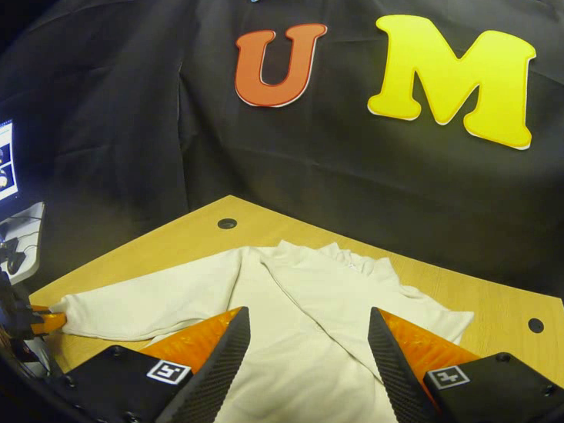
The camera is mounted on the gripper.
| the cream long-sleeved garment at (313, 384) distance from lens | 25.7 cm |
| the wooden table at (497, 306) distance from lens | 34.4 cm |
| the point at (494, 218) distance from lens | 38.2 cm |
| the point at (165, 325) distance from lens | 33.1 cm |
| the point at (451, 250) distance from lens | 47.6 cm |
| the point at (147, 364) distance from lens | 6.8 cm |
